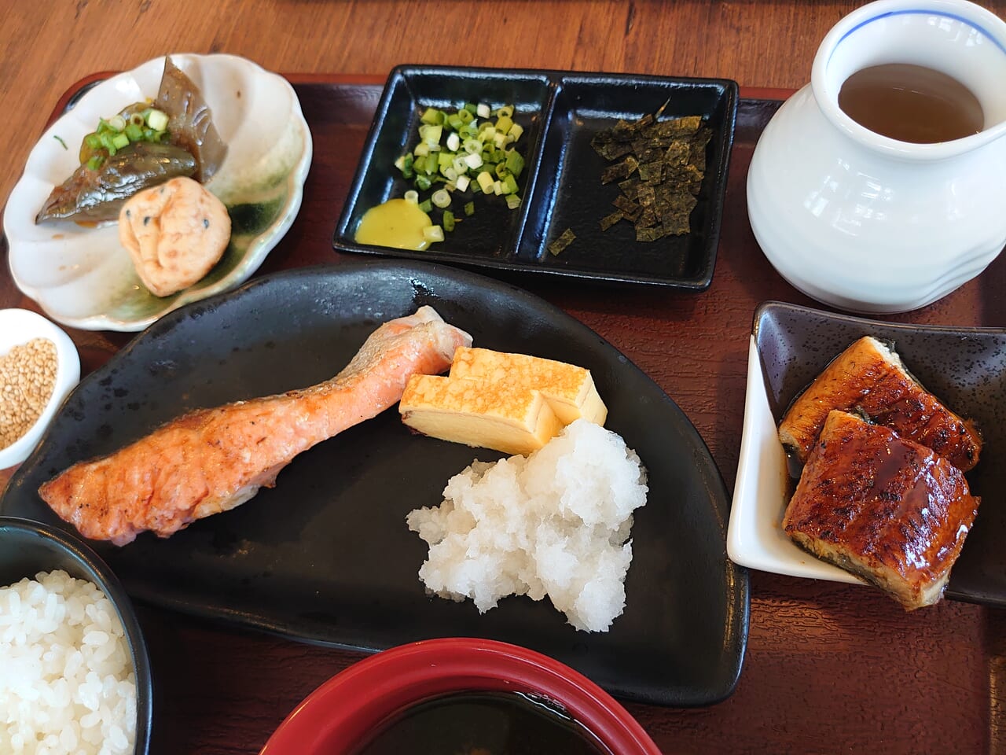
Input: What's nearer the camera in this picture, the grilled eel piece at [881, 405] or the black rectangular divided dish?
Output: the grilled eel piece
Input: How long is the black rectangular divided dish at its longest point (inches)? Roughly is fine.
Output: ~5 inches
Input: Let me know the length of the grilled salmon fillet at [244, 440]. I need it in inches. Roughly is fine.
Output: ~6 inches
Input: Range to the grilled salmon fillet at [244, 440] (inches)? Roughly is fine.
Output: ~12 inches
Input: Distance from the grilled eel piece at [881, 405] to the black rectangular divided dish at [552, 171] (inches)? Roughly is fine.
Output: ~6 inches
